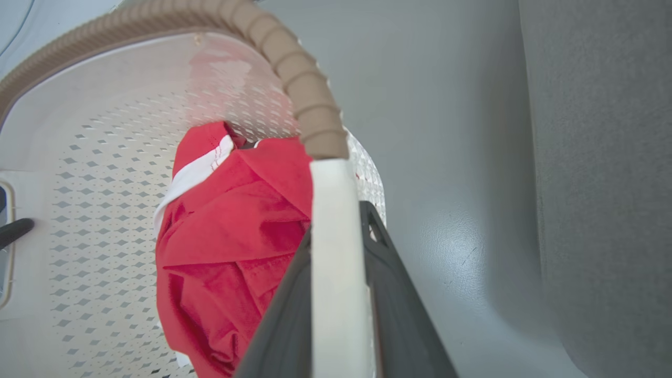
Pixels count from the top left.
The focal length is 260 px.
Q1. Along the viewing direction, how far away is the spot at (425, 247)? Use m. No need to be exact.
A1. 0.32 metres.

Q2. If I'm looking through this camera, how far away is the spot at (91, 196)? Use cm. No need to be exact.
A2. 22 centimetres.

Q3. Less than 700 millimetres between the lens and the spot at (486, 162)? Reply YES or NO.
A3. YES.

